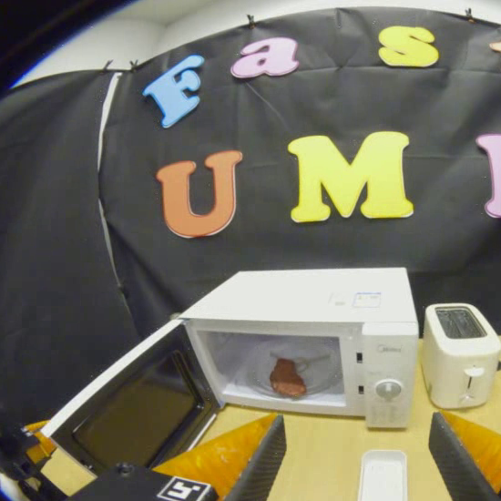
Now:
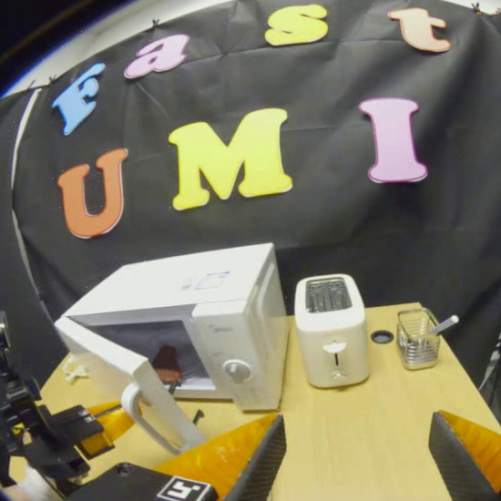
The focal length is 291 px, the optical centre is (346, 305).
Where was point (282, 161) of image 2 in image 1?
[405, 186]
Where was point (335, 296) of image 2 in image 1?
[465, 324]
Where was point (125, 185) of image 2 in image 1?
[237, 189]
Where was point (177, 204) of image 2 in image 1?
[295, 216]
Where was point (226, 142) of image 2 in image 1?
[349, 160]
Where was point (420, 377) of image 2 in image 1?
out of view
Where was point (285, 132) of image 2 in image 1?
[407, 157]
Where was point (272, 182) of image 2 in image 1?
[394, 206]
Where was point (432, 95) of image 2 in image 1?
out of view
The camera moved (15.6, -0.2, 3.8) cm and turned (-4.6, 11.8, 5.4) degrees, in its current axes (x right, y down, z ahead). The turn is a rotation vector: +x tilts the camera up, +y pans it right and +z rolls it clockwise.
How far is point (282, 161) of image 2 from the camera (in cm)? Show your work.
Match in image 1: (405, 186)
Lens distortion: too large to triangulate
Depth by eye ≈ 73.5 cm
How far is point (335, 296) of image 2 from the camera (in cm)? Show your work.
Match in image 1: (465, 324)
Lens distortion: too large to triangulate
Depth by eye ≈ 58.1 cm
